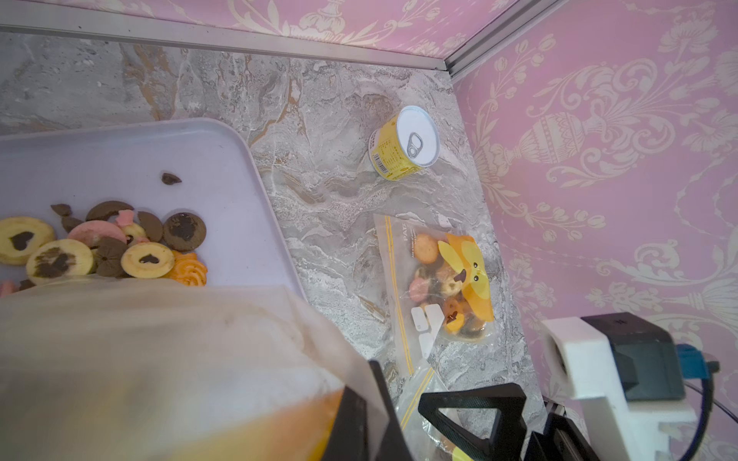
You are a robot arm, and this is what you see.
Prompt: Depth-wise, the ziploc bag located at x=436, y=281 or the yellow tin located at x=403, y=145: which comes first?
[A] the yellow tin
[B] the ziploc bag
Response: A

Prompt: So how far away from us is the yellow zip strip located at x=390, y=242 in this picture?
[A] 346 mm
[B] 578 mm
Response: A

